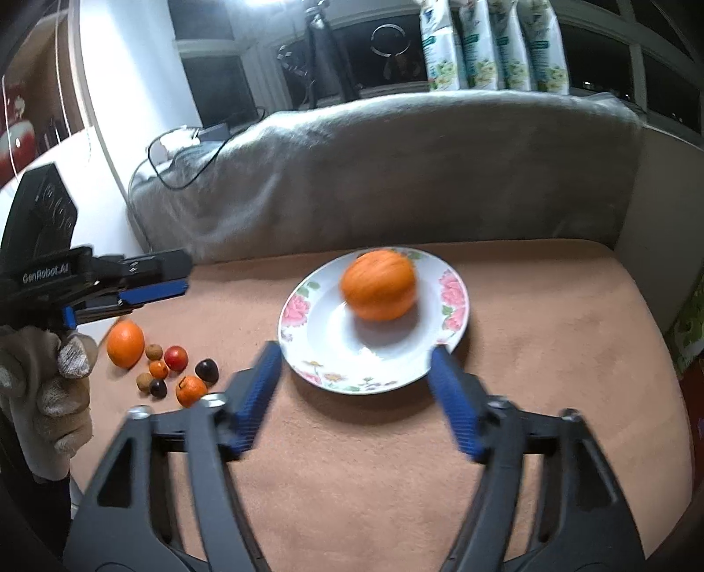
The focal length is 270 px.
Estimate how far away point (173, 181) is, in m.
0.34
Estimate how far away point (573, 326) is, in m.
0.19
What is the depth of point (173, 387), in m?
0.26
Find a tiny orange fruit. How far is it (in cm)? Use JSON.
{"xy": [192, 388], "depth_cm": 21.9}
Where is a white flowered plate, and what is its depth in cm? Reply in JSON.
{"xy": [341, 352], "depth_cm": 24.5}
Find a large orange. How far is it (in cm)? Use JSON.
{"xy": [377, 284], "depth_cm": 23.1}
